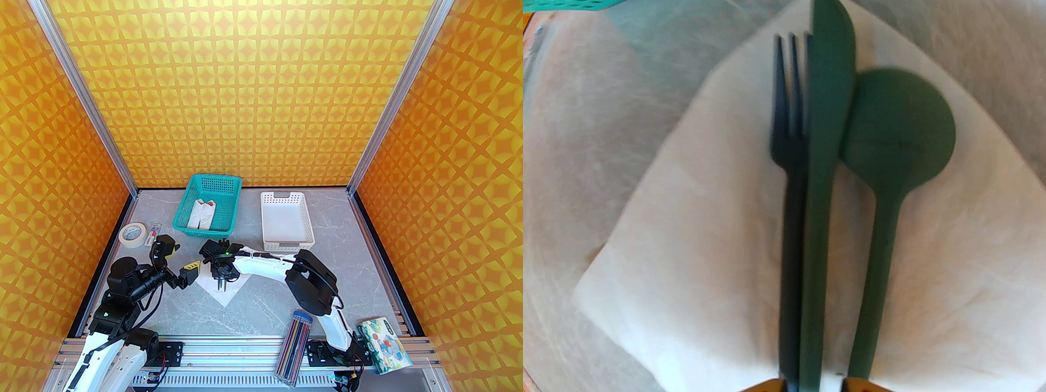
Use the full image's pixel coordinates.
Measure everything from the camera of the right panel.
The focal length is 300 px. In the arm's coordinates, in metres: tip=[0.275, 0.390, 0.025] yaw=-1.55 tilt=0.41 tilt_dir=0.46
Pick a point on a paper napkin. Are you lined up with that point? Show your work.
Paper napkin: at (706, 240)
Where the gripper would land: (819, 368)
Offset right in the picture: about -0.045 m
Offset up in the picture: about 0.045 m
Picture right, in the arm's axes = (cos(yaw), sin(yaw)) = (cos(-1.55), sin(-1.55)) = (0.021, -1.000)
Picture up, in the arm's axes = (-sin(yaw), cos(yaw)) = (1.000, 0.021)
Move = offset right * picture right + offset up * picture up = -0.045 * (0.021, -1.000) + 0.045 * (1.000, 0.021) = (0.044, 0.046) m
New position = tip + move = (0.275, 0.390) + (0.044, 0.046) = (0.319, 0.436) m
Distance to move = sqrt(0.044^2 + 0.046^2) = 0.064 m
Lined up (within 0.02 m)? 0.064 >= 0.02, so no
